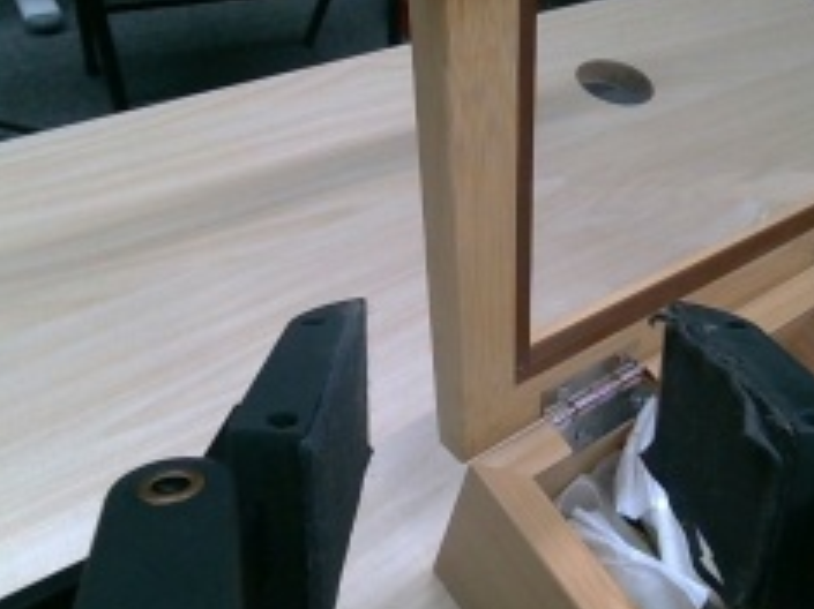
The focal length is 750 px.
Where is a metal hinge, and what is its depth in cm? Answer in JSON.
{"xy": [597, 399], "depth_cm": 21.8}
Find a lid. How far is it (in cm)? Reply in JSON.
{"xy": [677, 126], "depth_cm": 20.5}
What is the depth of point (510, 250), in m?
0.18
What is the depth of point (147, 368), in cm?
28.9
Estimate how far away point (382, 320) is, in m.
0.32
